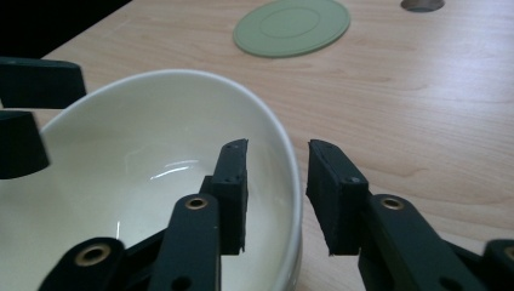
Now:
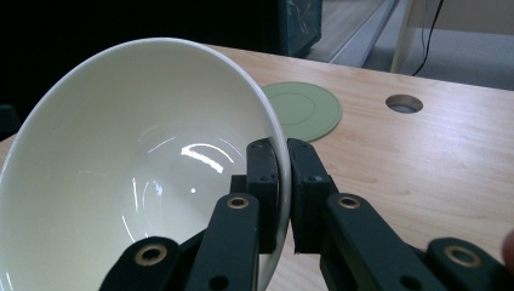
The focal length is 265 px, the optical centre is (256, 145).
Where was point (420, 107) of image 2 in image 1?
[440, 5]
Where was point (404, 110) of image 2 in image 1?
[421, 10]
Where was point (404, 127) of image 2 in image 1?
[421, 26]
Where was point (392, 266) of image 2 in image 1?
on the gripper
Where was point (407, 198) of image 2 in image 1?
[426, 92]
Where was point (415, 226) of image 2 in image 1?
[435, 117]
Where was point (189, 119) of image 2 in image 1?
out of view
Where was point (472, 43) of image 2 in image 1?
out of view
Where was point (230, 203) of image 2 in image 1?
on the gripper
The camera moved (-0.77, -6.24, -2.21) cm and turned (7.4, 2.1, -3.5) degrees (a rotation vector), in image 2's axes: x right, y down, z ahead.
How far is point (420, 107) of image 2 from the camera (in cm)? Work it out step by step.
Same point in image 1: (440, 5)
Lens distortion: small
Without the rotation = (440, 5) rotated by (-7.4, -2.1, 3.5) degrees = (423, 59)
Shift in y = 59 - 107 = -48 px
Pixels from centre = 59 - 145 = -86 px
Depth = (focal length × move down - pixels from centre × move ahead) / shift = (265 × (-6.24) - (-86) × (-2.21)) / (-48) = (-1653.6 - 190.06) / (-48) = -1843.66 / (-48) = 38.4 cm
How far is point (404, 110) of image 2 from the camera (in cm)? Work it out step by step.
Same point in image 1: (421, 10)
Lens distortion: small
Without the rotation = (421, 10) rotated by (-7.4, -2.1, 3.5) degrees = (406, 62)
Shift in y = 62 - 110 = -48 px
Pixels from centre = 62 - 145 = -83 px
Depth = (focal length × move down - pixels from centre × move ahead) / shift = (265 × (-6.24) - (-83) × (-2.21)) / (-48) = (-1653.6 - 183.43) / (-48) = -1837.03 / (-48) = 38.3 cm
